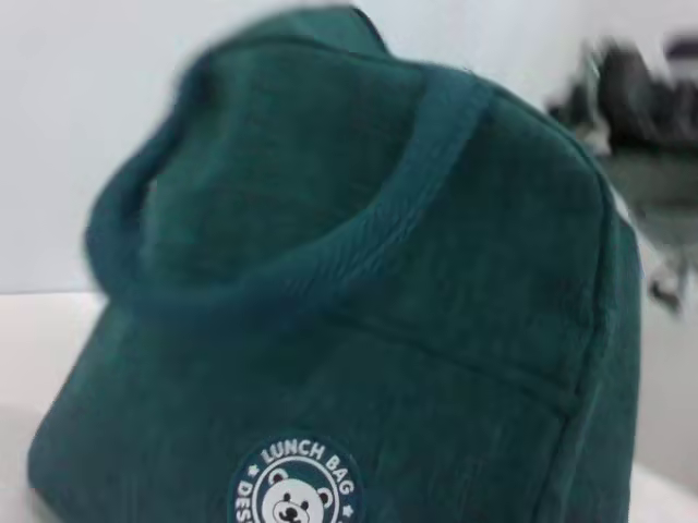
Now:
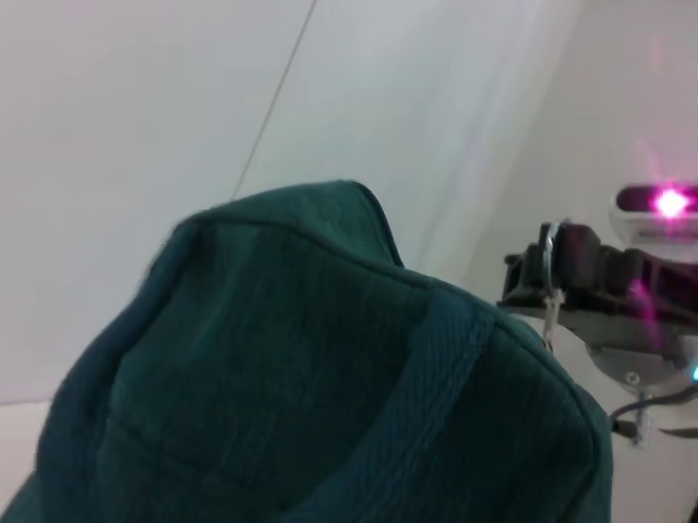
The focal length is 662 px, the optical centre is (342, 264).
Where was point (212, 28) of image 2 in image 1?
out of view
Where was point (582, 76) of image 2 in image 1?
out of view
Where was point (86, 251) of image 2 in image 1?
[125, 133]
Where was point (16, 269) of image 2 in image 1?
[59, 148]
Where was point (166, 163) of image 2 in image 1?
[200, 43]
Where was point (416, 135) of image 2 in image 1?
[457, 26]
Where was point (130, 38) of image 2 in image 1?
out of view
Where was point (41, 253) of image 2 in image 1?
[82, 132]
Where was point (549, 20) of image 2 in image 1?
out of view
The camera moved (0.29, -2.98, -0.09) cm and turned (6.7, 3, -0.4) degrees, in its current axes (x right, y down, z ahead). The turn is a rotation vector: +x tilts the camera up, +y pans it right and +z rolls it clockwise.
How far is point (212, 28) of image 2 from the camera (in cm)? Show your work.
Same point in image 1: out of view, so can't triangulate
Depth ≈ 48.9 cm
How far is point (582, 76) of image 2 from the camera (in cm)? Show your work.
Same point in image 1: out of view, so can't triangulate
Depth ≈ 149.3 cm
